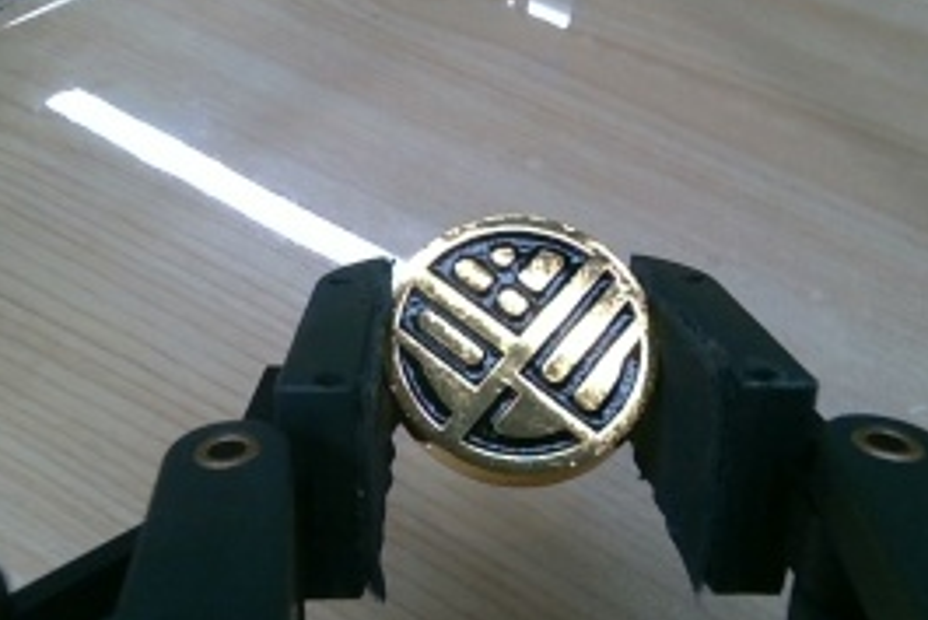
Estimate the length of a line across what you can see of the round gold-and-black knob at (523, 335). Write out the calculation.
True span ≈ 3.2 cm
Edges: (523, 218), (523, 481)
Span in pixels = 481 - 218 = 263 px
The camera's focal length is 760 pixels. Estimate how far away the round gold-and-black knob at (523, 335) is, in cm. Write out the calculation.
Depth = focal length * true span / span in pixels = 760 * 3.2 / 263 = 9.2 cm
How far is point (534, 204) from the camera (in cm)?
16.6
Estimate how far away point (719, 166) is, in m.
0.168
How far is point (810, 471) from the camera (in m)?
0.070
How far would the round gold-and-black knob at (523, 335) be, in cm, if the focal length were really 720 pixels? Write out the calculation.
Depth = focal length * true span / span in pixels = 720 * 3.2 / 263 = 8.8 cm
